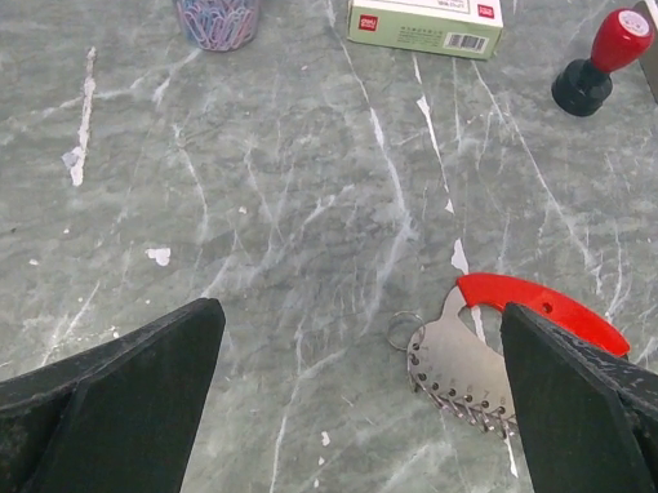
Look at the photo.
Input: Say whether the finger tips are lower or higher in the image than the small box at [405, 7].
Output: The finger tips are lower in the image.
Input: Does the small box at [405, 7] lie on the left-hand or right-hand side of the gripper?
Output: Right!
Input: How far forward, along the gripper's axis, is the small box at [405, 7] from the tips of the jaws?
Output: 27.8 cm along the approach axis.
